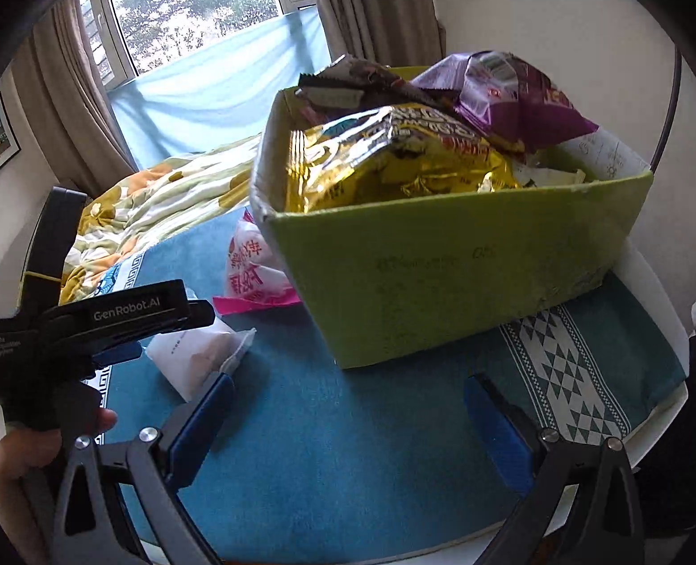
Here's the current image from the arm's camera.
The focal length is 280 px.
What distance separates pixel column 428, row 491 from the camera?
Answer:
11.9 cm
Q: distance between pixel column 165, row 346 and pixel column 561, row 353?
Answer:
30.2 cm
How far does the camera sit from pixel column 157, row 115?
Answer:
102.8 cm
